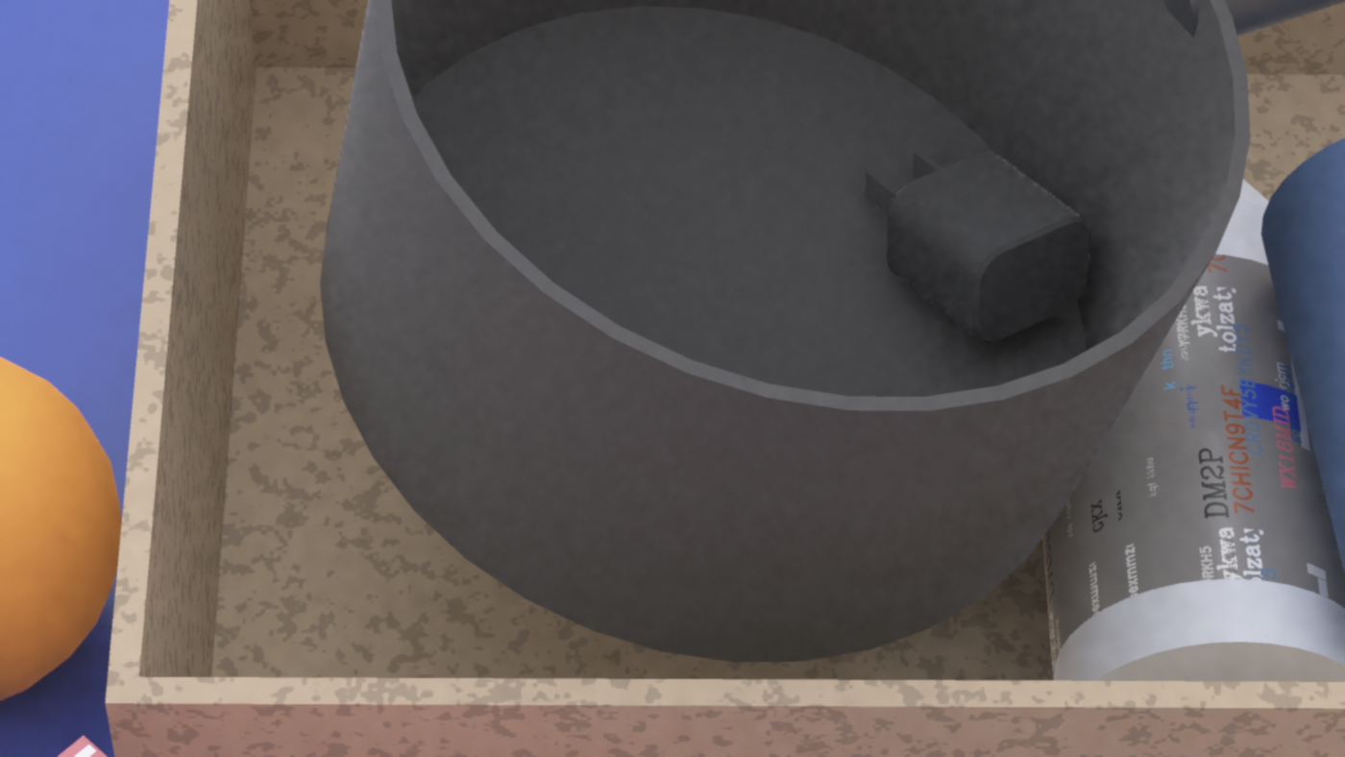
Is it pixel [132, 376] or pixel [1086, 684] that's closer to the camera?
pixel [1086, 684]

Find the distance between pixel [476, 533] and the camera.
78.6 cm

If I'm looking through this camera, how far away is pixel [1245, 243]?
86.5 cm

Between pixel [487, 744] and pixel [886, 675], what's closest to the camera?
pixel [487, 744]

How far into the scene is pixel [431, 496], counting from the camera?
79.0 cm

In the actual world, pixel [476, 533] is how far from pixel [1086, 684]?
12.7 cm

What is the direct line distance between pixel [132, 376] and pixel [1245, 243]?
25.4 cm

